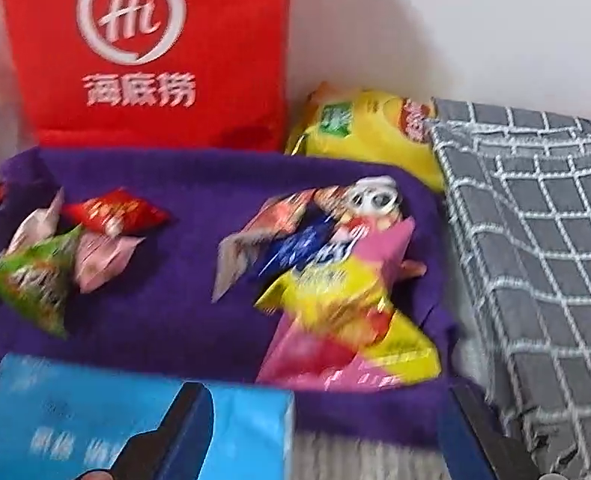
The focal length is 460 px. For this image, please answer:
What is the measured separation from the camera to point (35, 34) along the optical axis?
0.975ft

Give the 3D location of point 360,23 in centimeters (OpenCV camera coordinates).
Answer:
(6.0, -21.1, 40.9)

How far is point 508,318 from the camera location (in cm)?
24.5

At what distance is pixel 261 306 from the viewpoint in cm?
28.0

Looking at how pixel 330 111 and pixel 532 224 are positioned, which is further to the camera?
pixel 330 111

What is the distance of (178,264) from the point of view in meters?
0.322

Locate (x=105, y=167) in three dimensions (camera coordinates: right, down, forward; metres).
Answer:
(-0.162, -0.064, 0.368)

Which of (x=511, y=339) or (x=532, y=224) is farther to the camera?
(x=532, y=224)

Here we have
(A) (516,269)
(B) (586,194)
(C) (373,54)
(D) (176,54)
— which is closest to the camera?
(A) (516,269)

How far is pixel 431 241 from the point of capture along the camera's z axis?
1.009 feet

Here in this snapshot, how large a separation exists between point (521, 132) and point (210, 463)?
1.218ft

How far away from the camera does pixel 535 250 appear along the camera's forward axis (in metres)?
0.311

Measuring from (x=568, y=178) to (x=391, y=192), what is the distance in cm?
19.0

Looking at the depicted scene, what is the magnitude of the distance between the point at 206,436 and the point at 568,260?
1.032 feet

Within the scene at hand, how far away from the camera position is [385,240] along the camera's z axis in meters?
0.253

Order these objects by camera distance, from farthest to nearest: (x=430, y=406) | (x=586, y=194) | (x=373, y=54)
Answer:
(x=373, y=54), (x=586, y=194), (x=430, y=406)

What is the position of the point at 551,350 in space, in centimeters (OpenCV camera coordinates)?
(15.2, 6.4, 23.9)

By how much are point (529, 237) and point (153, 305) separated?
0.277m

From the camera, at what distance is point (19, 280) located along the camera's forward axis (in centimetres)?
24.5

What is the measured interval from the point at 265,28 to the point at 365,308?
20.1cm

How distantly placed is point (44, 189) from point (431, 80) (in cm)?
38.4

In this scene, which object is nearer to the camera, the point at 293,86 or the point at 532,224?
the point at 532,224

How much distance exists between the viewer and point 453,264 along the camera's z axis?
1.105 ft
